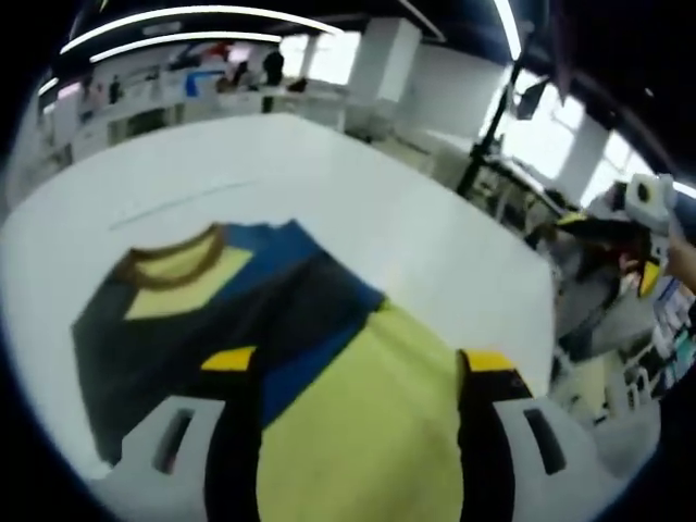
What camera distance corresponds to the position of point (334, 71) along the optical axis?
3.799 meters

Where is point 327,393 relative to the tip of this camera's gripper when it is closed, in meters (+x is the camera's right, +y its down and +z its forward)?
(-0.020, 0.057, 0.032)

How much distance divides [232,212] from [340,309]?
21.0 centimetres

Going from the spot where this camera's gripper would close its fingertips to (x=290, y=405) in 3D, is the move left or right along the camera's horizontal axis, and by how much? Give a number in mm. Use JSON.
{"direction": "left", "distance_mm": 47}

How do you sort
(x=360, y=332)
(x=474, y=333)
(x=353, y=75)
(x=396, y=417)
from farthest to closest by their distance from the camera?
(x=353, y=75)
(x=474, y=333)
(x=360, y=332)
(x=396, y=417)

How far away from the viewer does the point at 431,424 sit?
150 millimetres

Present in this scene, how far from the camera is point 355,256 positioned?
291 millimetres

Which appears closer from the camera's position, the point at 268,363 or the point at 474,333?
the point at 268,363

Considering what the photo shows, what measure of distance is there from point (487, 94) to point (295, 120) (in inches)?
164.85

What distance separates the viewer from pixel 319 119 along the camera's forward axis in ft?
6.708

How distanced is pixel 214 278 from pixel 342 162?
427mm

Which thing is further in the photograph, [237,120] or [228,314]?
[237,120]

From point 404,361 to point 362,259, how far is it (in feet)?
0.453

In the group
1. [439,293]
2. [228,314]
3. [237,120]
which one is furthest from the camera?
[237,120]

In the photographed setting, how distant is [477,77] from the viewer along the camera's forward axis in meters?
2.936

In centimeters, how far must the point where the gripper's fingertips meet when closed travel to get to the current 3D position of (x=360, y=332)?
8.5

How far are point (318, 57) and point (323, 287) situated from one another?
19.293 ft

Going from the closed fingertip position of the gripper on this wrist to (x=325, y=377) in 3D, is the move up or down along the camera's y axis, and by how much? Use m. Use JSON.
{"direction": "down", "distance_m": 0.048}

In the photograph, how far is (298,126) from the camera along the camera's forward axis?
0.733 m

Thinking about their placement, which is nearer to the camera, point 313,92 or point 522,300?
point 522,300

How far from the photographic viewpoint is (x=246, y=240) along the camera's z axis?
9.91 inches

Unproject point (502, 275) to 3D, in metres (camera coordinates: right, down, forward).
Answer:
(0.259, 0.038, 0.352)

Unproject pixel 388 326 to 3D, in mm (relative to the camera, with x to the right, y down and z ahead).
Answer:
(31, 71, 219)

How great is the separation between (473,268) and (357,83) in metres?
4.346

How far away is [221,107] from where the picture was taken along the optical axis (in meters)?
1.487

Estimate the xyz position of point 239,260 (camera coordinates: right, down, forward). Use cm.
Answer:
(-12.7, 0.6, 22.9)

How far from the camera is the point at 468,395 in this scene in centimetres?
7.6
